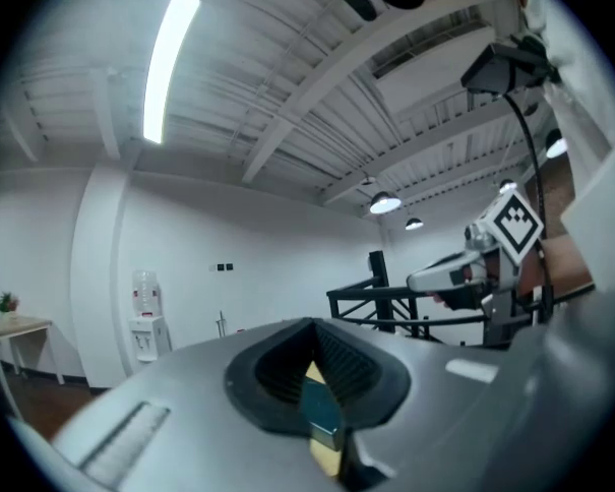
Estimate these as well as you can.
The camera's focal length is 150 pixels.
Let me know whether the spot at (333,266) is farther from the camera than 8 m.
[A] No
[B] Yes
[A] No
What's the camera depth reading for the spot at (195,341)?
[A] 1.37 m
[B] 2.74 m
[C] 0.68 m
[A] 1.37 m
Could you work out the distance between the spot at (267,235) and the spot at (302,305)?
[A] 0.92 m
[B] 1.30 m
[B] 1.30 m
